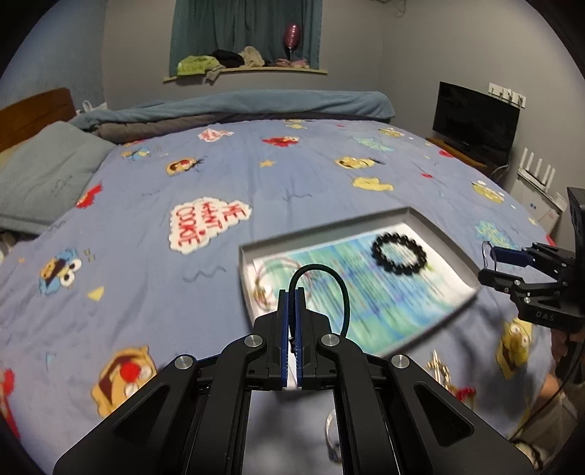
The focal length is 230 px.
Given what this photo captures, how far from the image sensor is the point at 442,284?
0.262 m

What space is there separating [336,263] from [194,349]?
8.22 inches

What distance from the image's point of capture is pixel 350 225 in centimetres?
33.0

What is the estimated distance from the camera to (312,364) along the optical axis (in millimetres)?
65

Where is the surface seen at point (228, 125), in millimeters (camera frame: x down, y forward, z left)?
(-528, 902, 292)

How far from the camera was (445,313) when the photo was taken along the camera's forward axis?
0.744ft

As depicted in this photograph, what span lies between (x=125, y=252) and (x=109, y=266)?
0.037 metres

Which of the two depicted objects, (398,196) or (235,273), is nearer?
(235,273)

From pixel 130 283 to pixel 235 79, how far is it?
216.4 centimetres

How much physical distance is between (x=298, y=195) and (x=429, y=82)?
199.3cm

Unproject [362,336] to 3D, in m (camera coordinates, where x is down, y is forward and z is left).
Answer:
(0.101, 0.217, -0.074)

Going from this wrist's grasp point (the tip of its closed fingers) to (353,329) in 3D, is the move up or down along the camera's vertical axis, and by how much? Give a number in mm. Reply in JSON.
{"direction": "down", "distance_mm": 61}

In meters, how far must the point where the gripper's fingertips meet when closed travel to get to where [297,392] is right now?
0.112

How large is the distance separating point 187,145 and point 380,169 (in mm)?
646

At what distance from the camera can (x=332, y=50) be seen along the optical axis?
168.3 cm

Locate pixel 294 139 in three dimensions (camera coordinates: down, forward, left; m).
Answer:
(-0.367, 0.748, -0.007)

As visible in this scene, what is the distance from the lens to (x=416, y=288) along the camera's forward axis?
0.860ft

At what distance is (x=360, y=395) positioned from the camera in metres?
0.047

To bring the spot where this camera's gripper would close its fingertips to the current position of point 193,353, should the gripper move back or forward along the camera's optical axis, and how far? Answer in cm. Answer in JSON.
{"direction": "forward", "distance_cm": 6.6}

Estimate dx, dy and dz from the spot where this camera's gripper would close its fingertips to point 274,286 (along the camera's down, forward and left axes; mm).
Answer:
(20, 141, 22)

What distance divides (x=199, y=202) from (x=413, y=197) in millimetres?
454

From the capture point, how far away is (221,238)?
0.336m

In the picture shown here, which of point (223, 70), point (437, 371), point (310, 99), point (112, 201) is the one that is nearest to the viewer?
point (437, 371)

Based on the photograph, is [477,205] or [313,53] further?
[313,53]

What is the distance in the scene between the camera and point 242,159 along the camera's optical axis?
0.584 m

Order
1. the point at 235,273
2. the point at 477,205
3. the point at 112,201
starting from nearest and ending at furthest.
1. the point at 235,273
2. the point at 112,201
3. the point at 477,205

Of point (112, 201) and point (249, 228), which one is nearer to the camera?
point (249, 228)
